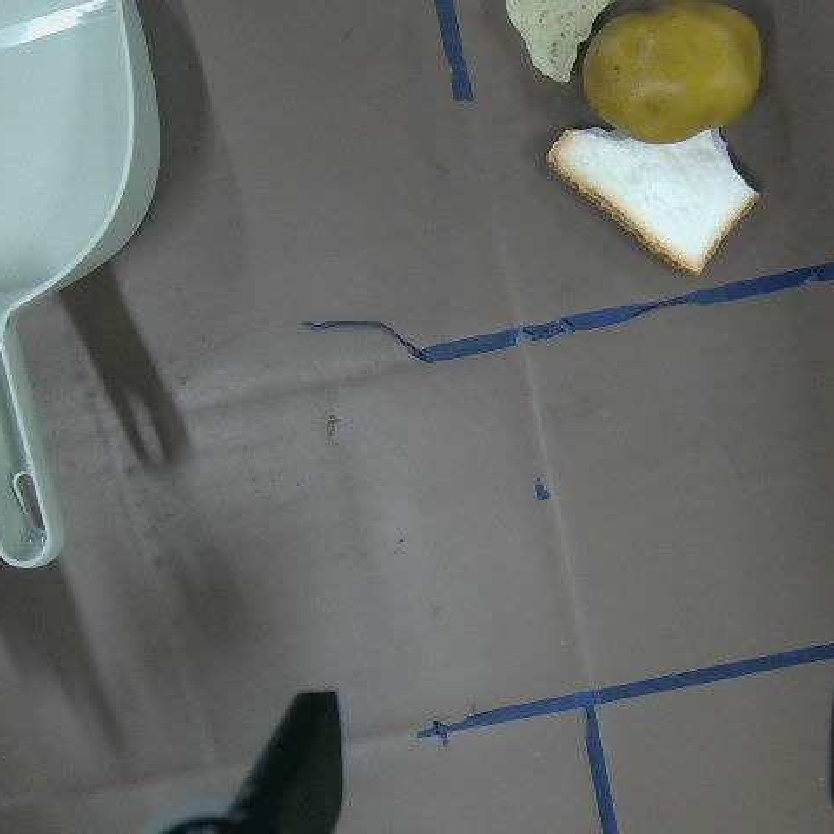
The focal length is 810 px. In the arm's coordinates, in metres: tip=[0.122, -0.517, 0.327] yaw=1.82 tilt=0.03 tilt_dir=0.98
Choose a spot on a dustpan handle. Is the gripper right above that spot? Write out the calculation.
Dustpan handle: at (19, 487)
Going straight down, the gripper lands at: (534, 441)
Gap right in the picture ≈ -0.270 m
Gap up in the picture ≈ -0.006 m
Picture right, in the arm's axes = (cos(yaw), sin(yaw)) = (cos(1.82), sin(1.82)) = (-0.247, 0.969)
Picture up, in the arm's axes = (-sin(yaw), cos(yaw)) = (-0.969, -0.247)
Move = gap right × picture right + gap up × picture up = -0.270 × (-0.247, 0.969) + (-0.006) × (-0.969, -0.247) = (0.073, -0.260) m
Goal = tip + move = (0.122, -0.517) + (0.073, -0.260) = (0.195, -0.777) m
Length of the move = √(0.073² + (-0.260)²) = 0.270 m
Lined up (within 0.02 m)? 0.270 ≥ 0.02, so no
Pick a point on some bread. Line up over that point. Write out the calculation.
Bread: at (680, 195)
Going straight down, the gripper lands at: (534, 441)
Gap right in the picture ≈ 0.083 m
Gap up in the picture ≈ 0.140 m
Picture right, in the arm's axes = (cos(yaw), sin(yaw)) = (cos(1.82), sin(1.82)) = (-0.247, 0.969)
Picture up, in the arm's axes = (-sin(yaw), cos(yaw)) = (-0.969, -0.247)
Move = gap right × picture right + gap up × picture up = 0.083 × (-0.247, 0.969) + 0.140 × (-0.969, -0.247) = (-0.156, 0.046) m
Goal = tip + move = (0.122, -0.517) + (-0.156, 0.046) = (-0.034, -0.471) m
Length of the move = √((-0.156)² + 0.046²) = 0.163 m
Already lined up (within 0.02 m)? 0.163 ≥ 0.02, so no
